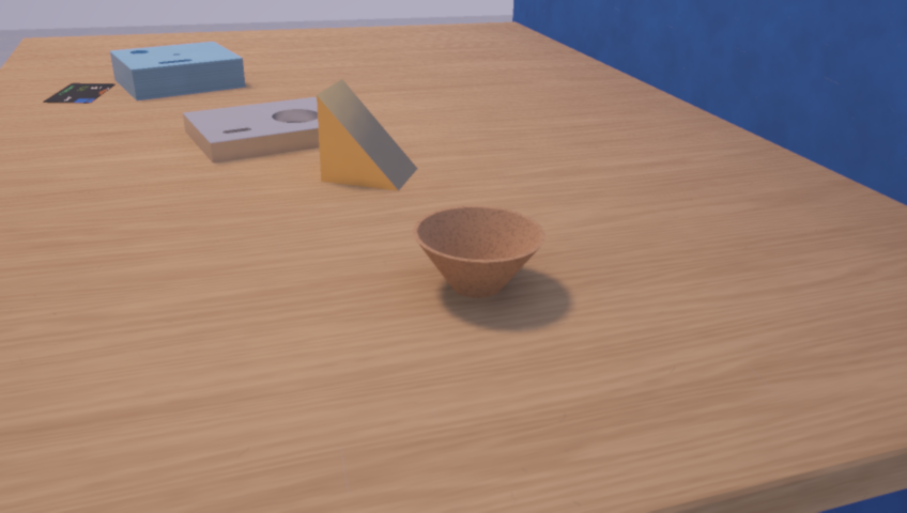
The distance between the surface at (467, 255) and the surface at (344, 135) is 19.1cm.
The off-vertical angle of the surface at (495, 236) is 33°.
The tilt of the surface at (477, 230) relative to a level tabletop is 57°.
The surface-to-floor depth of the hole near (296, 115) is 1.3cm.
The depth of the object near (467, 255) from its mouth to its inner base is 3.7cm.
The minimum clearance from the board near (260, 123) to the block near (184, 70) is 13.9cm.
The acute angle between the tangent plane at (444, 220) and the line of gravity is 33°.
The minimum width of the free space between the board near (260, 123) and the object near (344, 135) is 4.6cm.
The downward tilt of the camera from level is 27°.
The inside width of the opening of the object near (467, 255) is 8.1cm.
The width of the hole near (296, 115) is 4.9cm.
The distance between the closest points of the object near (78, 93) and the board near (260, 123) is 16.5cm.
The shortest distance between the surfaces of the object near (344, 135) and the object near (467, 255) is 14.0cm.
